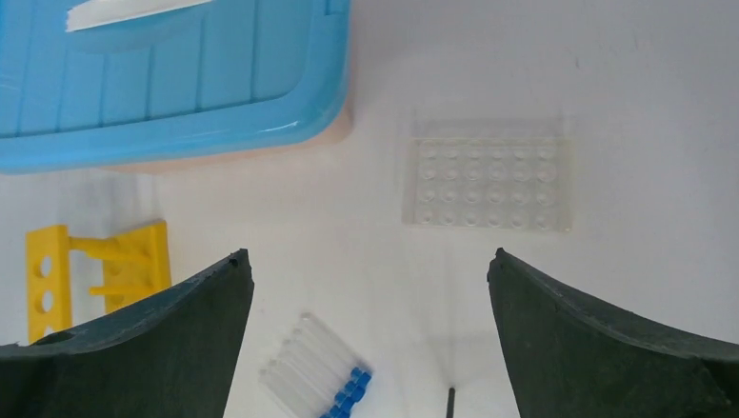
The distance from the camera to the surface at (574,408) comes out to 8.5 cm.
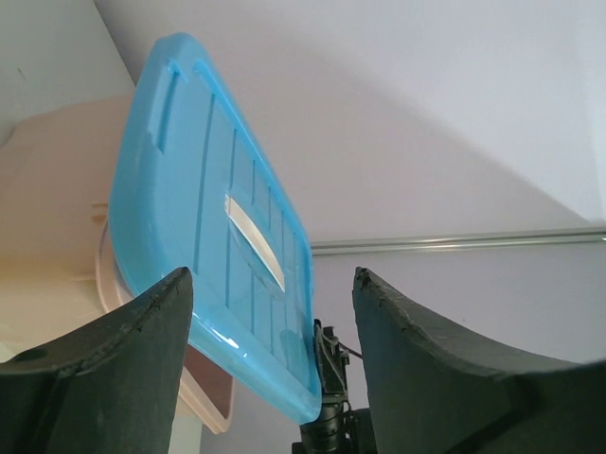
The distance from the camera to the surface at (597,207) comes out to 93.0 cm.
